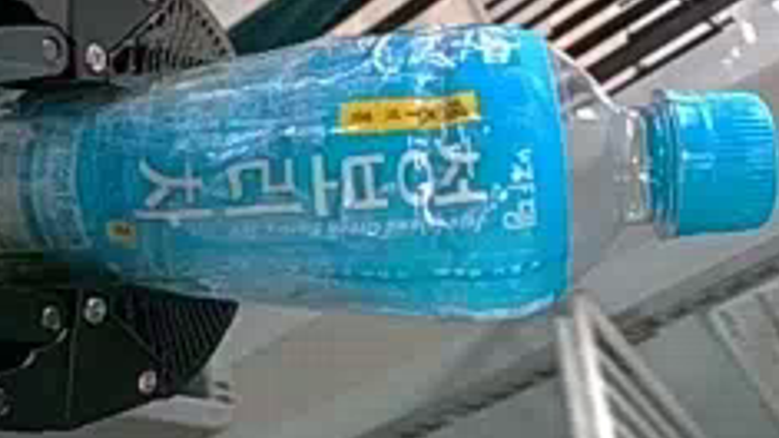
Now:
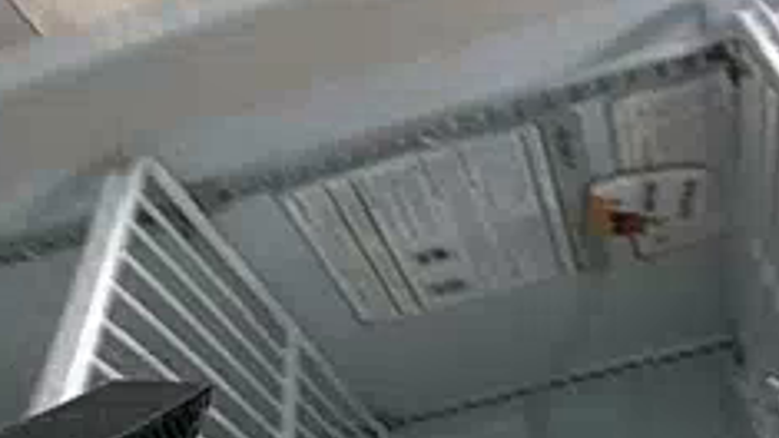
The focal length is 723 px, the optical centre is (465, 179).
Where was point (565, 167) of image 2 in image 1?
out of view
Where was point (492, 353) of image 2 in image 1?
out of view
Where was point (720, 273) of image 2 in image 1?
out of view
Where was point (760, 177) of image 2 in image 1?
out of view
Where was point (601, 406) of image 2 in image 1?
out of view
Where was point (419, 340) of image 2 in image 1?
out of view
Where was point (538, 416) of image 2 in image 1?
out of view
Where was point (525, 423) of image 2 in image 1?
out of view
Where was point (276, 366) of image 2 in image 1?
out of view
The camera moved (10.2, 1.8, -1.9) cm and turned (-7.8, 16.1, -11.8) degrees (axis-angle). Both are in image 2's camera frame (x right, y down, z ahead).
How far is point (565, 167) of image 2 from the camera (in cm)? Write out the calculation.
Match in image 1: out of view, so can't triangulate
Depth by eye ≈ 38.6 cm
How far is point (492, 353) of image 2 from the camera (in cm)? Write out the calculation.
Match in image 1: out of view, so can't triangulate
Depth by eye ≈ 51.4 cm
